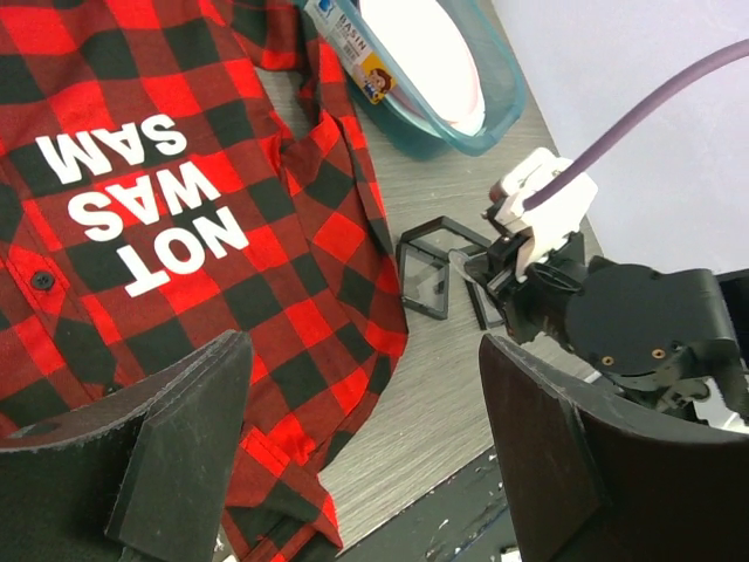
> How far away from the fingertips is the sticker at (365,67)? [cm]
41.0 centimeters from the fingertips.
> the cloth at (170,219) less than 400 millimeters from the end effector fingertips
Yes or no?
yes
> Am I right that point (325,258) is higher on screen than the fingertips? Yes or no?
Yes.
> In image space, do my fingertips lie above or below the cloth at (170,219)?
The fingertips appear below the cloth at (170,219) in the shot.
